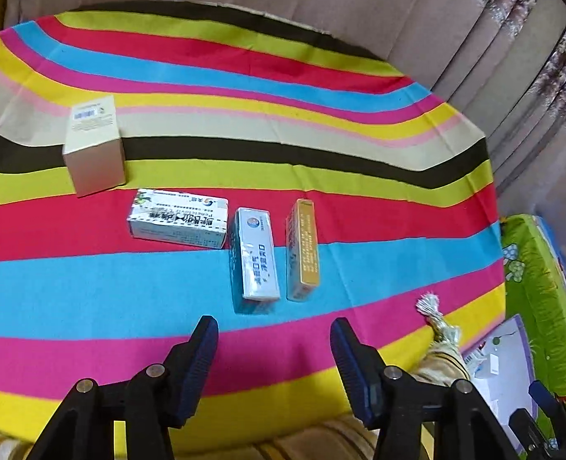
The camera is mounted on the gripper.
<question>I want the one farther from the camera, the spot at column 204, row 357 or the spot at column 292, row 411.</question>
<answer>the spot at column 292, row 411</answer>
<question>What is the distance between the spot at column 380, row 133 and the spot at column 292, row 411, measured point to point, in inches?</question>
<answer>19.7 inches</answer>
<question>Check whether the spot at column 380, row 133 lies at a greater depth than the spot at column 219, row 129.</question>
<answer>yes</answer>
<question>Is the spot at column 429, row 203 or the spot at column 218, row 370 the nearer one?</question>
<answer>the spot at column 218, row 370</answer>
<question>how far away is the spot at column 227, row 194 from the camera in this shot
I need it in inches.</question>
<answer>9.1 inches</answer>
